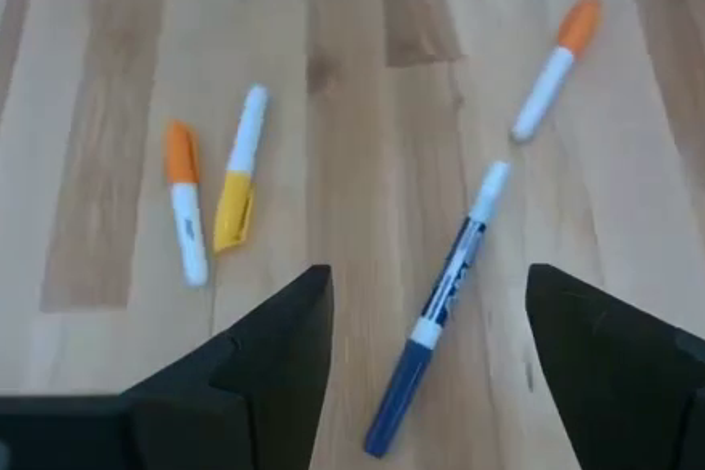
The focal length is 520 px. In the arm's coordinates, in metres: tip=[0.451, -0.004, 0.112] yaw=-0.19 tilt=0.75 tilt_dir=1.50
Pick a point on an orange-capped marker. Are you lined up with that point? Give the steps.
Orange-capped marker: pixel (553, 66)
Where the gripper would land if lowered straight down: (436, 339)
Error right in the image ≈ 0.061 m
Error up in the image ≈ 0.127 m
Image right, in the arm's axes = (cos(yaw), sin(yaw)) = (cos(-0.19), sin(-0.19)) = (0.982, -0.189)
Image up, in the arm's axes = (-sin(yaw), cos(yaw)) = (0.189, 0.982)
Move = error right × image right + error up × image up = 0.061 × (0.982, -0.189) + 0.127 × (0.189, 0.982) = (0.084, 0.113) m
New position = tip + move = (0.451, -0.004) + (0.084, 0.113) = (0.535, 0.109) m
Distance to move = √(0.084² + 0.113²) = 0.141 m
Lined up (within 0.02 m)? 0.141 ≥ 0.02, so no
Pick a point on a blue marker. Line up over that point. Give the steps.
Blue marker: pixel (437, 308)
Where the gripper would land if lowered straight down: (436, 339)
Error right in the image ≈ 0.001 m
Error up in the image ≈ 0.012 m
Image right, in the arm's axes = (cos(yaw), sin(yaw)) = (cos(-0.19), sin(-0.19)) = (0.982, -0.189)
Image up, in the arm's axes = (-sin(yaw), cos(yaw)) = (0.189, 0.982)
Move = error right × image right + error up × image up = 0.001 × (0.982, -0.189) + 0.012 × (0.189, 0.982) = (0.003, 0.012) m
New position = tip + move = (0.451, -0.004) + (0.003, 0.012) = (0.454, 0.008) m
Distance to move = √(0.003² + 0.012²) = 0.012 m
Already lined up (within 0.02 m)? 0.012 < 0.02, so yes
